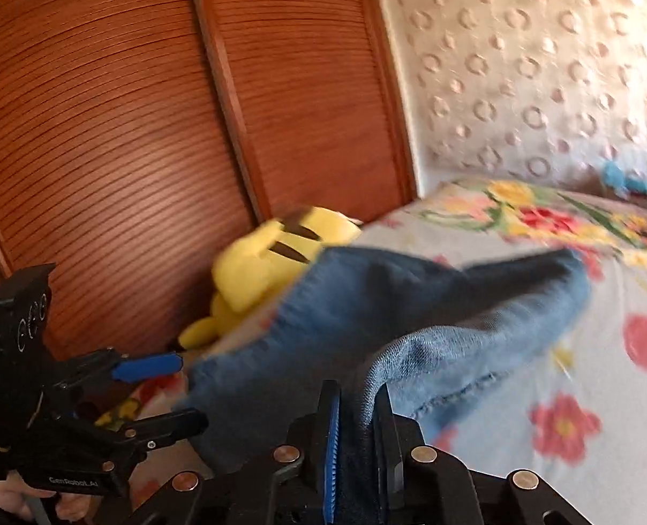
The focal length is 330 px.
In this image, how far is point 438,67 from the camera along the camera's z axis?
5.878 ft

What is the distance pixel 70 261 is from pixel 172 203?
0.938 feet

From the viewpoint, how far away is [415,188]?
1.45 m

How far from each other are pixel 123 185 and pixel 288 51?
1.980 feet

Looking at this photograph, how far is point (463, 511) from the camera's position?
5.0 centimetres

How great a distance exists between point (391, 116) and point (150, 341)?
1.15 meters

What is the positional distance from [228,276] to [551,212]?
3.633 ft

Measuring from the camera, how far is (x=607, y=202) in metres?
1.02

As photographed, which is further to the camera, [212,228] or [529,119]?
[529,119]

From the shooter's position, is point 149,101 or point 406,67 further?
point 406,67

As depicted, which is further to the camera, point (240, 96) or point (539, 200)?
point (539, 200)

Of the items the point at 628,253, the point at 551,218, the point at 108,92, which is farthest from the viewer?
the point at 551,218

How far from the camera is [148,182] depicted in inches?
28.02

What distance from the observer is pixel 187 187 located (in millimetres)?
784

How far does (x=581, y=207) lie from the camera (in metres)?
1.02

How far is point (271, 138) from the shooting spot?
902 mm

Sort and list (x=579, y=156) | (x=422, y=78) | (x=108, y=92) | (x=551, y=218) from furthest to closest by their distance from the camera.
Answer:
1. (x=422, y=78)
2. (x=579, y=156)
3. (x=551, y=218)
4. (x=108, y=92)

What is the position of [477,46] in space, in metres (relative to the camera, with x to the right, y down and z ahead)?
(0.852, -1.321, 1.543)

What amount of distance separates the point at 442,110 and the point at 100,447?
2308 mm

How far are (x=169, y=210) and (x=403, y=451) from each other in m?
0.81

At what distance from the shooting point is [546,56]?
4.263 feet

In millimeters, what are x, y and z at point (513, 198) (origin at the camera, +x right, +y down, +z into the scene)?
(745, -279, 1183)

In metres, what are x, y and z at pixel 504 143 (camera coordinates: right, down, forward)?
(1.083, -0.772, 1.776)
